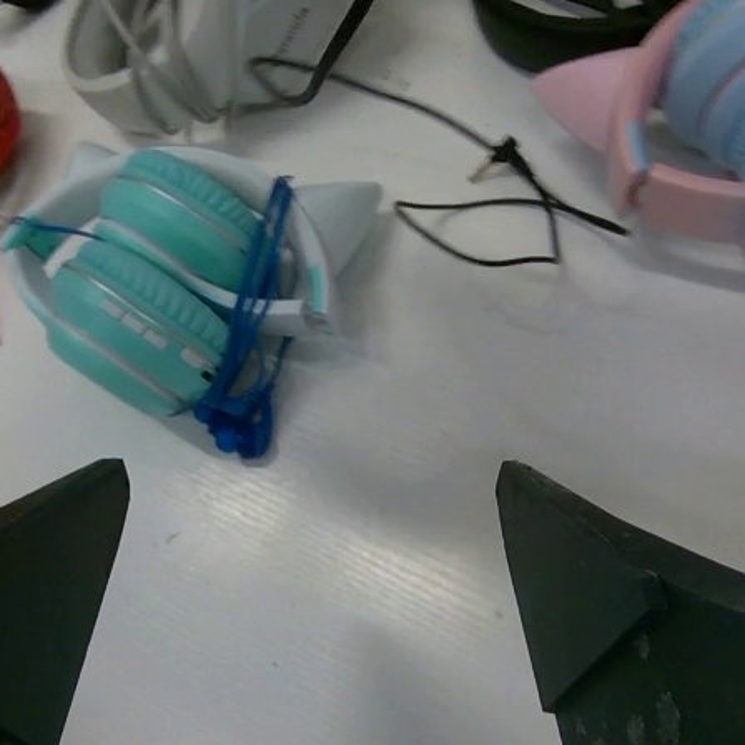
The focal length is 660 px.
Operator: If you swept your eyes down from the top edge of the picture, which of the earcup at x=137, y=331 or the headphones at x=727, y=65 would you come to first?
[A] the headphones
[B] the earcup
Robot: A
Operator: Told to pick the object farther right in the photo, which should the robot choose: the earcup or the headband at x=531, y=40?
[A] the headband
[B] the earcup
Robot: A
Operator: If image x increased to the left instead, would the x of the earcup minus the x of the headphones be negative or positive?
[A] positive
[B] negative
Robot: A
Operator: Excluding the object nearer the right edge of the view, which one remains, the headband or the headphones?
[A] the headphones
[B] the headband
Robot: B
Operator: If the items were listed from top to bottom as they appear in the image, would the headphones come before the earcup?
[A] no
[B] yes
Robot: B
